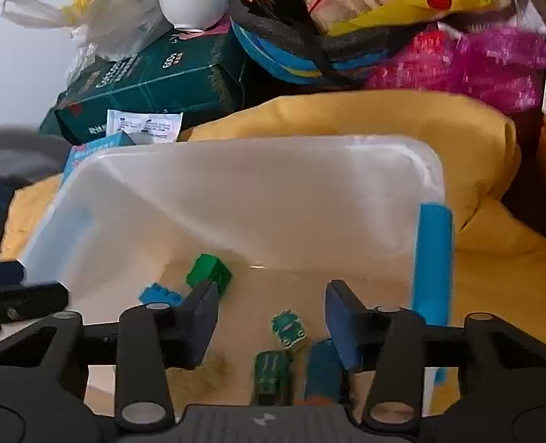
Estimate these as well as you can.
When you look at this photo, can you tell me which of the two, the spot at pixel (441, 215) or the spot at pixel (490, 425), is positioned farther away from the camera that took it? The spot at pixel (441, 215)
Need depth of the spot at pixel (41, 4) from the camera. 36.3 cm
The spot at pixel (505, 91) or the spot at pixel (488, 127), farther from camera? The spot at pixel (505, 91)
